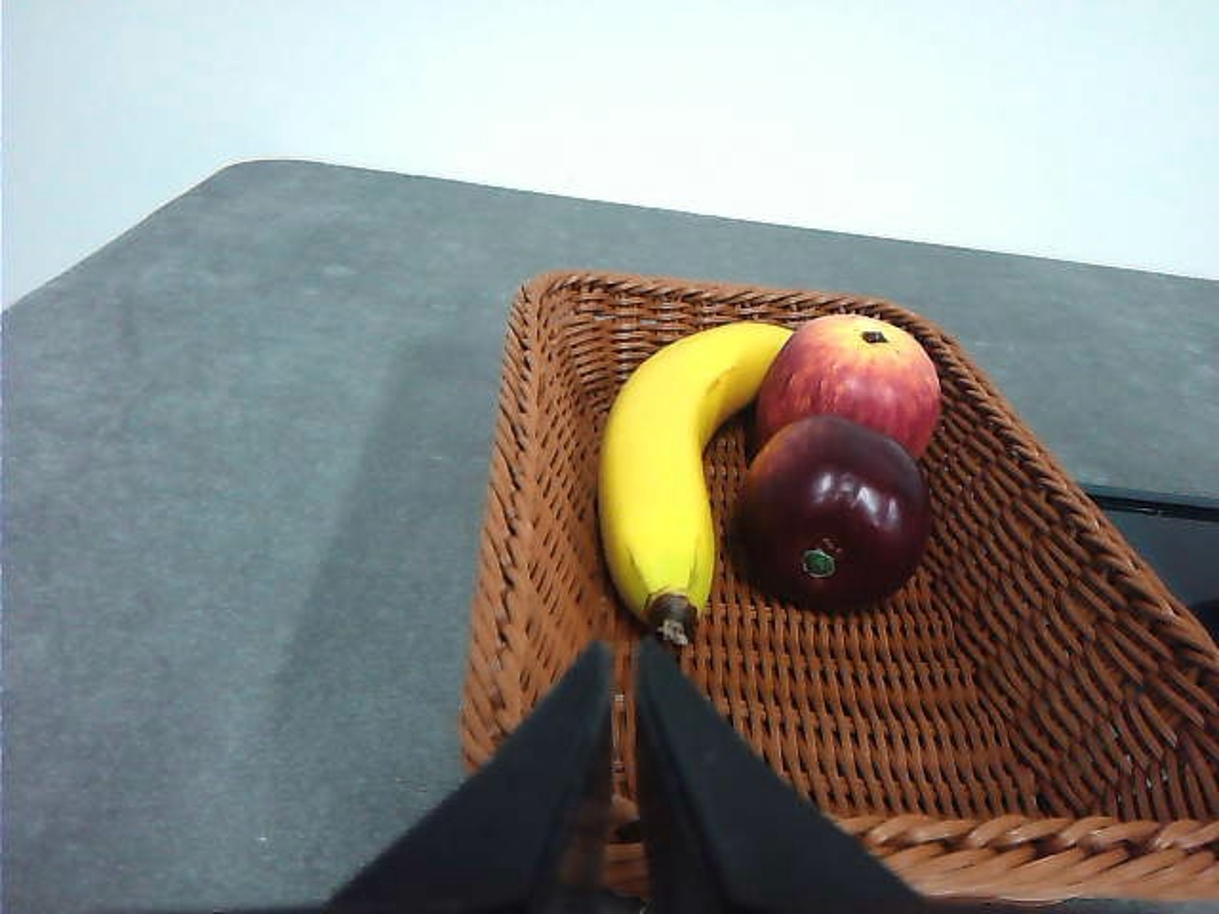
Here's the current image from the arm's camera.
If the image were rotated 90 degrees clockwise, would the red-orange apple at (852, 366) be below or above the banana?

below

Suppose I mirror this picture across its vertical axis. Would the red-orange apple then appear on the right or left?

left

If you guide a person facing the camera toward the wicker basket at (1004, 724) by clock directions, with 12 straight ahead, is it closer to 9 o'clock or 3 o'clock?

9 o'clock

